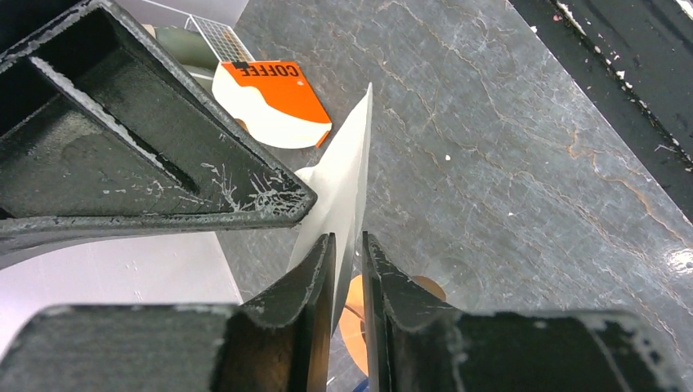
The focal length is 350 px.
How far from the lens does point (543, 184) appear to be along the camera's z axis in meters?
0.371

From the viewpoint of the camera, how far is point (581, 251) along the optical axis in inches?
13.99

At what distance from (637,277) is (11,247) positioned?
43.4cm

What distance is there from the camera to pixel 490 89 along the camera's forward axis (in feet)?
1.296

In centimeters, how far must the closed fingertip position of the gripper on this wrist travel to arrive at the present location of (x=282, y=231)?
52.0

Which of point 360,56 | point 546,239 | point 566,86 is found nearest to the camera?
point 566,86

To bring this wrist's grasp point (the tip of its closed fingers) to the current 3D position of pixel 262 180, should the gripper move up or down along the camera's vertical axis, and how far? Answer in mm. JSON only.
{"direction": "up", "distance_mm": 24}

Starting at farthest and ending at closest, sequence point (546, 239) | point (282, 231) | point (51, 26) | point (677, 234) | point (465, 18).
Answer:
point (282, 231) > point (465, 18) > point (546, 239) > point (677, 234) > point (51, 26)

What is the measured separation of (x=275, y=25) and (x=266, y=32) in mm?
26

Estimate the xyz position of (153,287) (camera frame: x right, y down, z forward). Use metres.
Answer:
(-0.383, 0.174, 0.675)

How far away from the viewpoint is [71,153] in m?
0.094

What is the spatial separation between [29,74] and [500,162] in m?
0.397

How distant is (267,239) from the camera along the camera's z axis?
0.683 meters

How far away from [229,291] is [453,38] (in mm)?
653

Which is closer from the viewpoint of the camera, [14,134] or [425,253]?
[14,134]

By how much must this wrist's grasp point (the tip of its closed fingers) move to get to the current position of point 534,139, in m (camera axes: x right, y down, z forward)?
(0.195, -0.080, 0.223)

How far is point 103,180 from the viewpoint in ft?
0.314

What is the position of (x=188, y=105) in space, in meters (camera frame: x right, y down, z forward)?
(-0.050, -0.028, 0.107)

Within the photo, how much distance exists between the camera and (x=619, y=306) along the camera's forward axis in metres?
0.340

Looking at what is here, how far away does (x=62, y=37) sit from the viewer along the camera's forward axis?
0.286ft

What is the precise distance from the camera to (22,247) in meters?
0.094

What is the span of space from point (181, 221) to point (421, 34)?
42.3cm

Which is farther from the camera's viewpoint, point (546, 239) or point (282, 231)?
point (282, 231)

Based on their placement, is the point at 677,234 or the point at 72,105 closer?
the point at 72,105

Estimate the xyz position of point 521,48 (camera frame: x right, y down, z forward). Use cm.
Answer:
(18.0, -15.7, 37.1)

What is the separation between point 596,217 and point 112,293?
29.29 inches

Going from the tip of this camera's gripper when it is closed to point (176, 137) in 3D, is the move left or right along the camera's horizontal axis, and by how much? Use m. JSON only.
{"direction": "left", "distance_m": 0.050}
